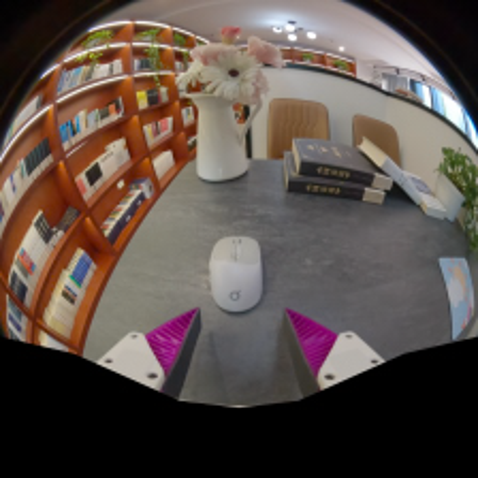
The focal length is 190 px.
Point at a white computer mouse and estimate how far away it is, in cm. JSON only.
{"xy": [235, 274], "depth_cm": 20.3}
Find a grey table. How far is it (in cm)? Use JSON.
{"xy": [321, 246], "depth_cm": 26.5}
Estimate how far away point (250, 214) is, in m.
0.33
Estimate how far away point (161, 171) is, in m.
1.90
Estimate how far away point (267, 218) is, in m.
0.32
